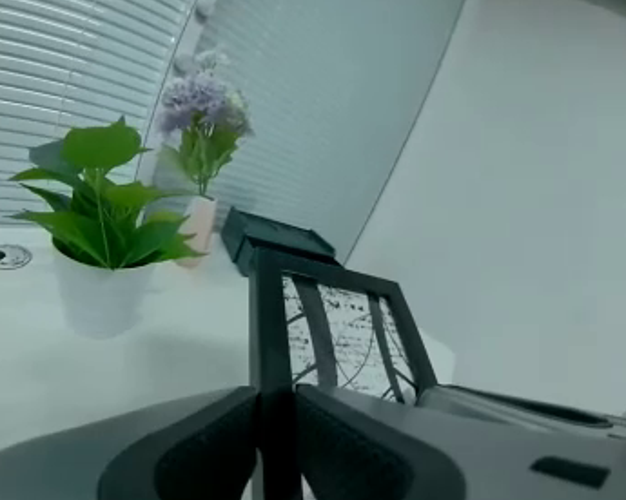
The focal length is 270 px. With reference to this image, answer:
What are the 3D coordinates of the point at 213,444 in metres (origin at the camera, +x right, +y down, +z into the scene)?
(-0.028, 0.059, 0.067)

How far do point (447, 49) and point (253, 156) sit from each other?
3.907ft

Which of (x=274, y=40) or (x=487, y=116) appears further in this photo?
(x=487, y=116)

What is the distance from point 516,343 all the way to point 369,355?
4.582ft

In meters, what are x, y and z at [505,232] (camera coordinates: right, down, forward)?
(0.858, -0.081, 1.117)

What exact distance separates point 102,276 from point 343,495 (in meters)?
0.227

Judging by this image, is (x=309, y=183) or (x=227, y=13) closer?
(x=227, y=13)

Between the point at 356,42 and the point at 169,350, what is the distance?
866 millimetres

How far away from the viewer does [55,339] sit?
7.33 inches

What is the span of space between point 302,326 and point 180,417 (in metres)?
0.076

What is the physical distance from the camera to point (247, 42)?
0.464 metres

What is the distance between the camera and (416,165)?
1231 mm

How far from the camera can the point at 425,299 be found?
1.274m

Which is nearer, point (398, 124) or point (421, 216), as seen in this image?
point (398, 124)

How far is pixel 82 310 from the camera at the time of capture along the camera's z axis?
0.197 m

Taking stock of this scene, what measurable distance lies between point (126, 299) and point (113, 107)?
0.358 m

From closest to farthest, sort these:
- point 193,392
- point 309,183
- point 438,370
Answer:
point 193,392 → point 438,370 → point 309,183

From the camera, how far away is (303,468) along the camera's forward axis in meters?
0.091

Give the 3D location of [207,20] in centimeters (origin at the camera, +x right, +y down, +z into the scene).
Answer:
(-17.3, -41.4, 38.2)

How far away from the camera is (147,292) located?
323 millimetres

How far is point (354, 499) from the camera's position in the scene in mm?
63

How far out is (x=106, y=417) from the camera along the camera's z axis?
15.7 centimetres

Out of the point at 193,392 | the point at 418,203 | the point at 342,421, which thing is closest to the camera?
the point at 342,421
